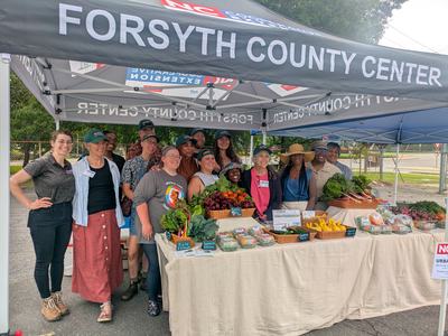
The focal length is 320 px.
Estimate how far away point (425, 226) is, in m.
3.237
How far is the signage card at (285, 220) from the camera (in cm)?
288.0
